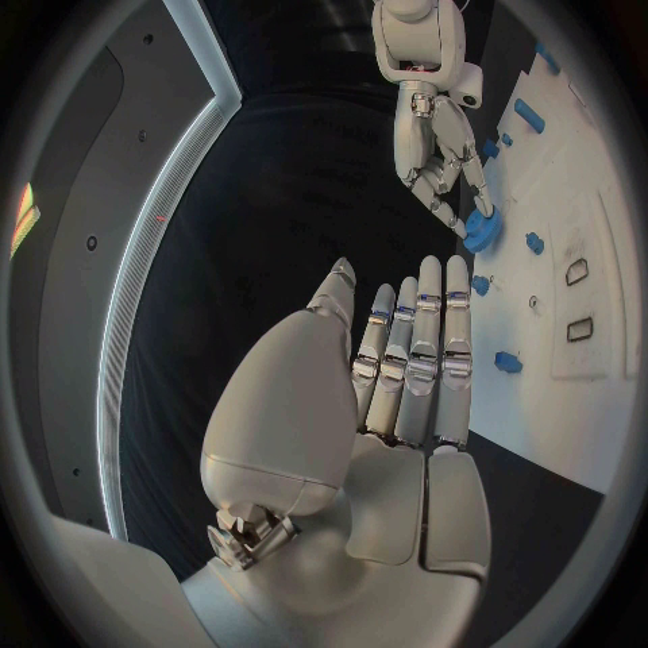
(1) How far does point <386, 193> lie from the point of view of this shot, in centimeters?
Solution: 65.8
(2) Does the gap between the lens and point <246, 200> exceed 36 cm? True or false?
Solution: true
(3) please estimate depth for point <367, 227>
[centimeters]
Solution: 64.9
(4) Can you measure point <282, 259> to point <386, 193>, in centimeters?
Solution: 47.5
